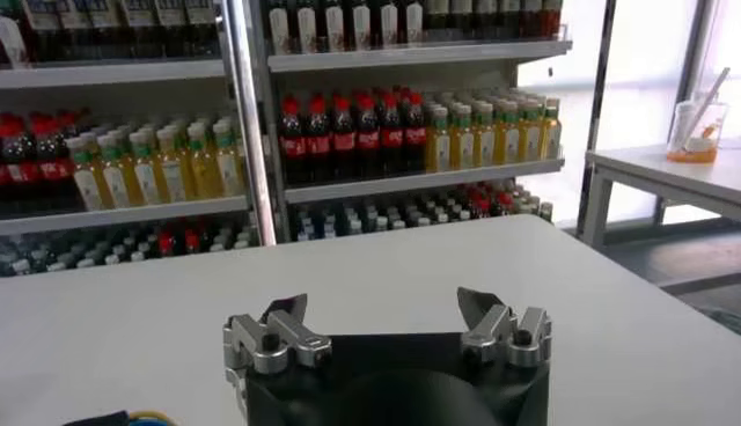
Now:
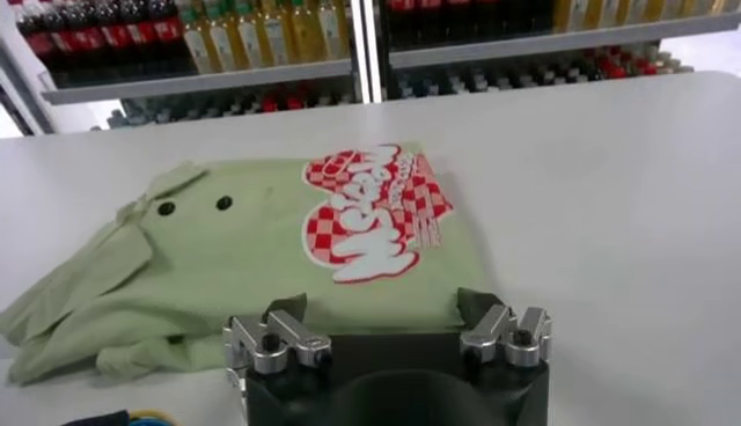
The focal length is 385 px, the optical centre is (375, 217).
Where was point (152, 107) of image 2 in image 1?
[28, 242]
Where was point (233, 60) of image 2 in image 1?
[127, 198]
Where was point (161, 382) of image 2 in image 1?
out of view
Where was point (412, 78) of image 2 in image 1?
[311, 208]
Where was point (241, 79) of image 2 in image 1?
[135, 215]
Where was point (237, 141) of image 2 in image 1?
[101, 295]
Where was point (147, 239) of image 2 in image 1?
out of view
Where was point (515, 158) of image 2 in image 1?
[368, 302]
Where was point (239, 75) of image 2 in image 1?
[132, 211]
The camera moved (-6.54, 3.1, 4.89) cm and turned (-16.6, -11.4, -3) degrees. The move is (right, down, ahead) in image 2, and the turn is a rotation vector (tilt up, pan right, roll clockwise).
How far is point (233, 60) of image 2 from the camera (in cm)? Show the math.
Match in image 1: (127, 198)
Lens distortion: small
With the camera's turn undone = (127, 198) rotated by (16.6, 11.4, 3) degrees = (218, 78)
Disparity in y = 78 - 60 = 18 px
Pixels from centre = 78 - 217 = -139 px
Depth = (focal length × move down - pixels from centre × move ahead) / disparity = (385 × 3.1 - (-139) × 4.89) / 18 = (1193.5 - (-679.71)) / 18 = 1873.21 / 18 = 104.1 cm
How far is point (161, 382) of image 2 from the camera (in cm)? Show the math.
Match in image 1: out of view, so can't triangulate
Depth by eye ≈ 23.1 cm
